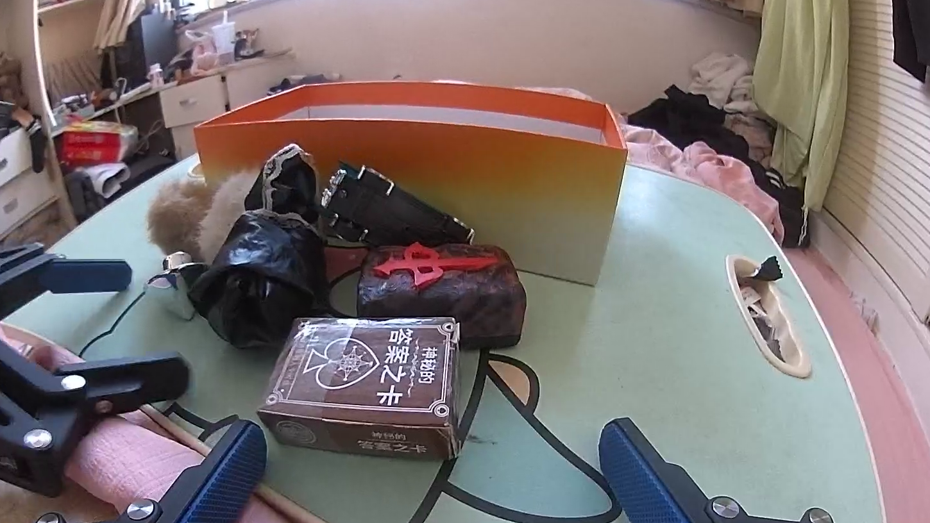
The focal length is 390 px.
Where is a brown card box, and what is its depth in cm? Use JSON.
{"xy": [369, 388], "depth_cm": 12.0}
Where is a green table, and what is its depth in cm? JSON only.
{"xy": [690, 323], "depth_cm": 16.8}
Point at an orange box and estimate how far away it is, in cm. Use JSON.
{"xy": [433, 163], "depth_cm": 18.1}
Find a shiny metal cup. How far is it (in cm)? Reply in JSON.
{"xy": [174, 285], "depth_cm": 17.3}
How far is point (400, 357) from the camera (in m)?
0.127
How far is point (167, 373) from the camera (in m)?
0.132
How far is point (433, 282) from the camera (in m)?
0.154
